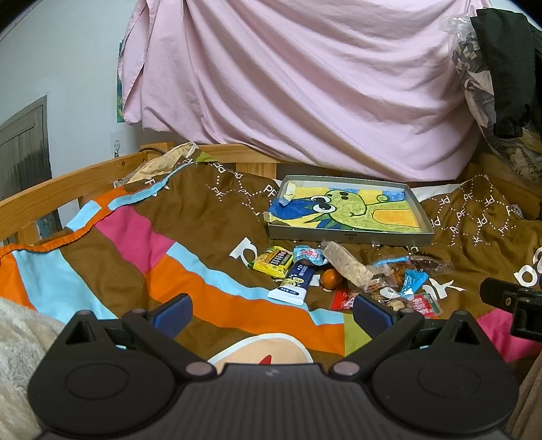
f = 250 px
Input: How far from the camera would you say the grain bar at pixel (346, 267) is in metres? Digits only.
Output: 0.325
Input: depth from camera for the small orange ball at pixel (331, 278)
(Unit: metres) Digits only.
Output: 0.360
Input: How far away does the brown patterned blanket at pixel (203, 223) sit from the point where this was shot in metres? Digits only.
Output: 0.425
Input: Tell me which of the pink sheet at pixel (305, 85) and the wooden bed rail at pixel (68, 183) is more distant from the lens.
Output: pink sheet
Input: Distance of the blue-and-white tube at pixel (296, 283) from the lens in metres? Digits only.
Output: 0.341
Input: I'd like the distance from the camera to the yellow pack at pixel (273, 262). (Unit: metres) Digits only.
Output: 0.390
